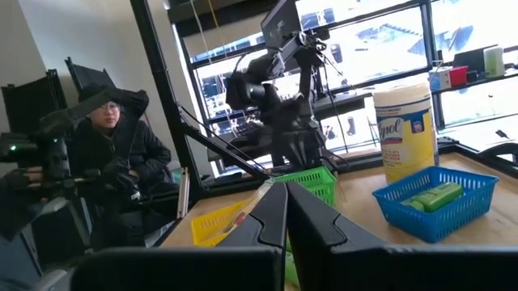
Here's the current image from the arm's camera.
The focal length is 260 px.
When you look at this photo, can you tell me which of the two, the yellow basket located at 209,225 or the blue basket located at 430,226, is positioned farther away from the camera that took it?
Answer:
That would be the yellow basket.
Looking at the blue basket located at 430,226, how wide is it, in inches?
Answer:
I'd estimate 6.6 in.
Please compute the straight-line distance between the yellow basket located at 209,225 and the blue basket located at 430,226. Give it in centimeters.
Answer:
It's about 38.4 cm.
